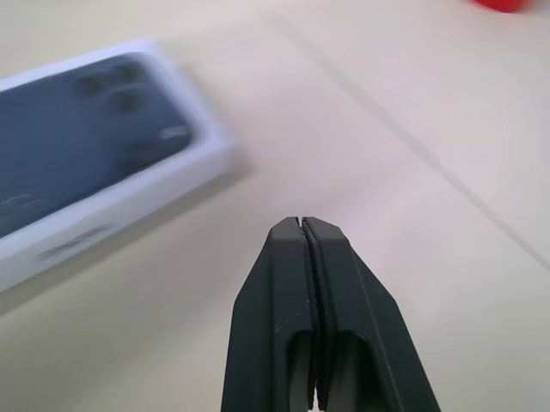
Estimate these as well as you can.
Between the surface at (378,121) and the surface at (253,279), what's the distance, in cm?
roughly 21.2 centimeters
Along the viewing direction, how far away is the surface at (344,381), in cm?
roughly 6.2 centimeters
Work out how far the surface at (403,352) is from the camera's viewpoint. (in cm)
roughly 5.8 centimeters
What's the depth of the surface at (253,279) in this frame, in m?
roughly 0.070 meters
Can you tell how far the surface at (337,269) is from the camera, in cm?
roughly 6.9 centimeters
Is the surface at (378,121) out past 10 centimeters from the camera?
yes
